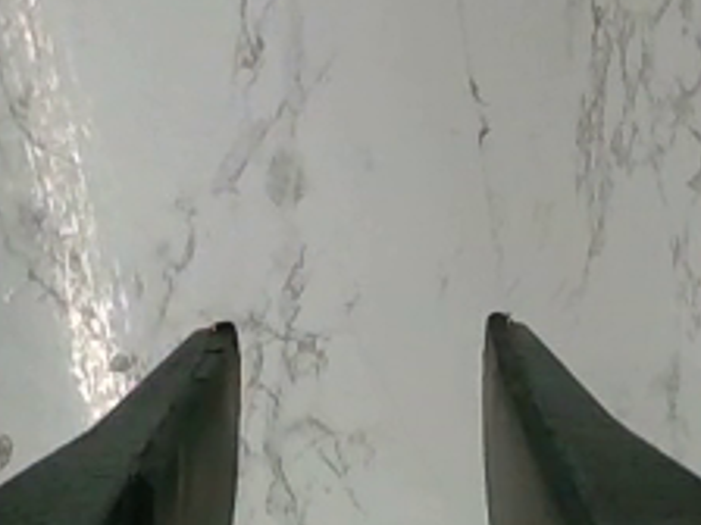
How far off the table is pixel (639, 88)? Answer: 0 millimetres
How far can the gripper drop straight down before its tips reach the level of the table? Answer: 96 millimetres
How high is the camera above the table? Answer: 191 millimetres
